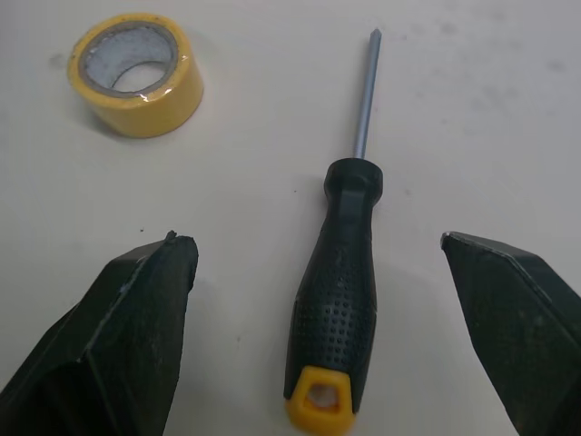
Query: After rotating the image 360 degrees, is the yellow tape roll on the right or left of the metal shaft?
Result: left
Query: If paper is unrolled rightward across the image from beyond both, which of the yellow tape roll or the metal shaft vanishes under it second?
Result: the metal shaft
